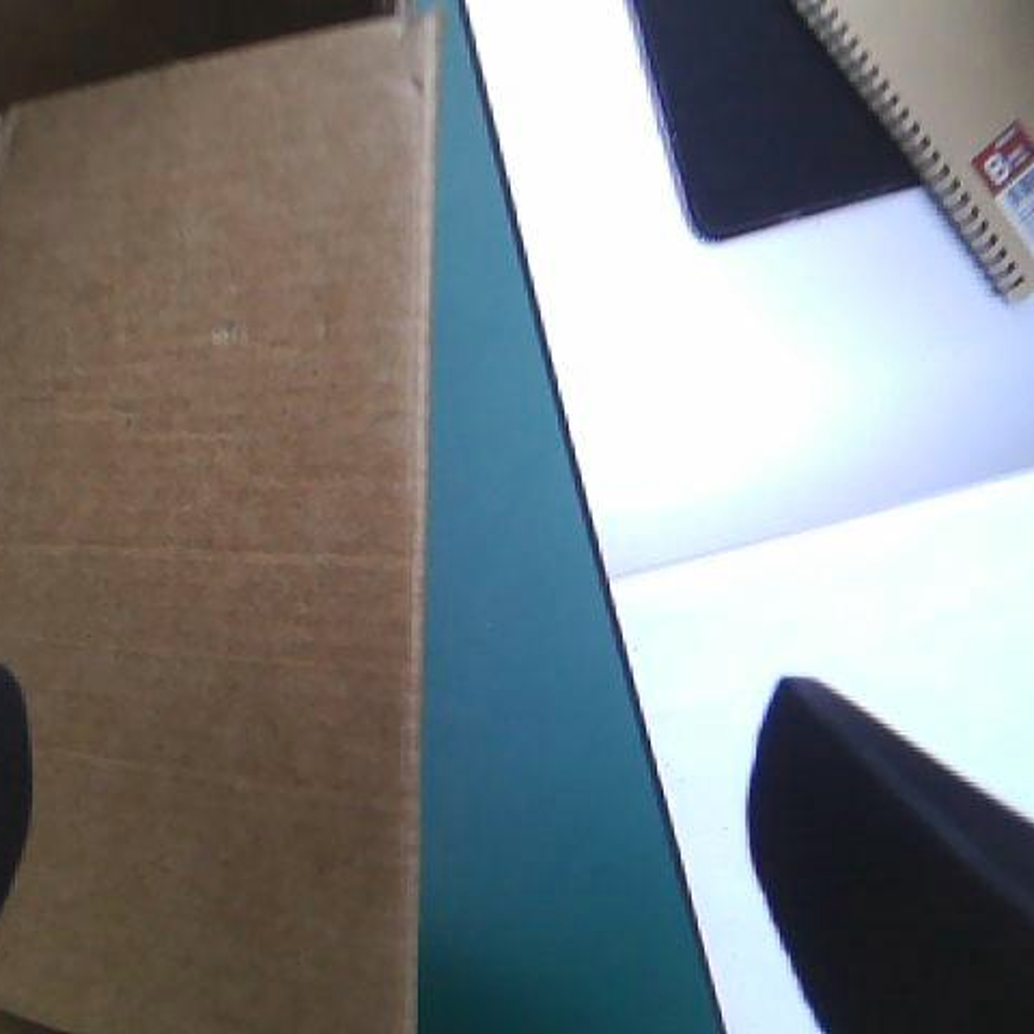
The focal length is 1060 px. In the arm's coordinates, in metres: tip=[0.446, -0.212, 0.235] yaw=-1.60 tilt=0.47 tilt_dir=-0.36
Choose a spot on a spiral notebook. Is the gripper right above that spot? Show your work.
Spiral notebook: pixel (966, 80)
Spot straight below the gripper: (259, 610)
Error right in the picture ≈ 0.276 m
Error up in the picture ≈ 0.216 m
Picture right, in the arm's axes = (cos(yaw), sin(yaw)) = (cos(-1.60), sin(-1.60)) = (-0.029, -1.000)
Picture up, in the arm's axes = (-sin(yaw), cos(yaw)) = (1.000, -0.029)
Move = error right × picture right + error up × picture up = 0.276 × (-0.029, -1.000) + 0.216 × (1.000, -0.029) = (0.208, -0.282) m
Target = tip + move = (0.446, -0.212) + (0.208, -0.282) = (0.654, -0.494) m
Distance to move = √(0.208² + (-0.282)²) = 0.350 m
Lined up (within 0.02 m)? 0.350 ≥ 0.02, so no
